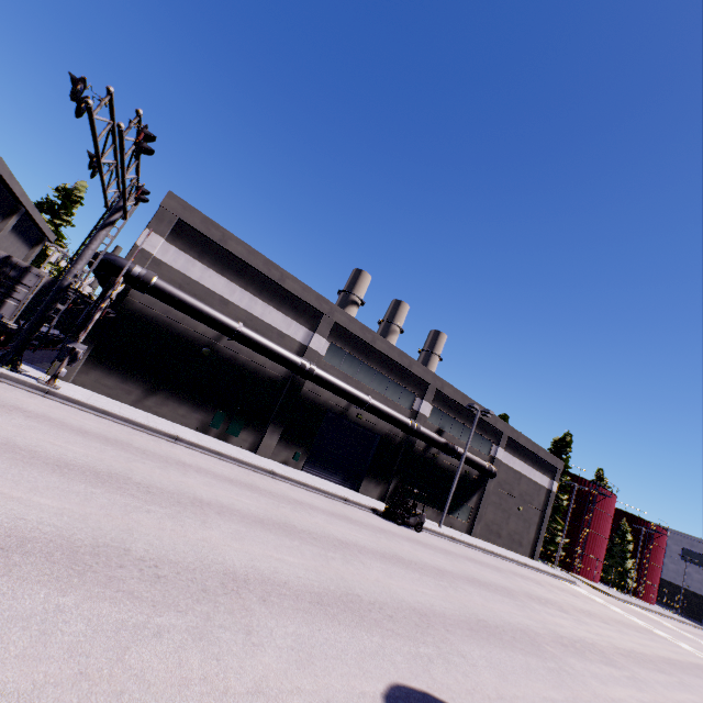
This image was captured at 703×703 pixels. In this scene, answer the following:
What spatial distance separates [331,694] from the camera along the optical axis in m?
4.47

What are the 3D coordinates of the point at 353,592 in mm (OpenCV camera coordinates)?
(38, 5488, 8000)

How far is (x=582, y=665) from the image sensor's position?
1030 cm

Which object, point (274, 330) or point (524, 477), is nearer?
point (274, 330)

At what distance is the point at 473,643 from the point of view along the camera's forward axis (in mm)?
8250

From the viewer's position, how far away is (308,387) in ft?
76.8

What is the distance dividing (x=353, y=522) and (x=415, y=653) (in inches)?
377

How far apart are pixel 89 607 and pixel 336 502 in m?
16.0

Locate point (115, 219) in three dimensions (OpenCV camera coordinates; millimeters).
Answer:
(-10495, -5896, 15656)

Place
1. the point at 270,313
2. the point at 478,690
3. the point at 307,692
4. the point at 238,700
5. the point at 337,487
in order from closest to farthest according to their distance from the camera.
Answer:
the point at 238,700 < the point at 307,692 < the point at 478,690 < the point at 270,313 < the point at 337,487

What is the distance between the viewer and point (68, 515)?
19.2 feet

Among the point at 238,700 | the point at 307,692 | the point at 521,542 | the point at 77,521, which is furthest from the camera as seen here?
the point at 521,542

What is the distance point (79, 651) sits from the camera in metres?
3.49

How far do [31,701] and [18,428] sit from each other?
26.8 feet

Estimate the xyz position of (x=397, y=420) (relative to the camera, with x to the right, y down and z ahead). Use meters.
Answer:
(3.31, 4.98, 25.52)

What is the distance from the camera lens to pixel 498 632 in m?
9.81

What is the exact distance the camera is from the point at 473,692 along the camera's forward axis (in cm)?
607

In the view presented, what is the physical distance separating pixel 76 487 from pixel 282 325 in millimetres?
16103

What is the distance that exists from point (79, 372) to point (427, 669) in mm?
18711

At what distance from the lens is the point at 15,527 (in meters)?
4.94

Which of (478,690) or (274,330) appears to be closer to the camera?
(478,690)

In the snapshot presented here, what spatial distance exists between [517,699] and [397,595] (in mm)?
3176

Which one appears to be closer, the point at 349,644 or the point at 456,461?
the point at 349,644
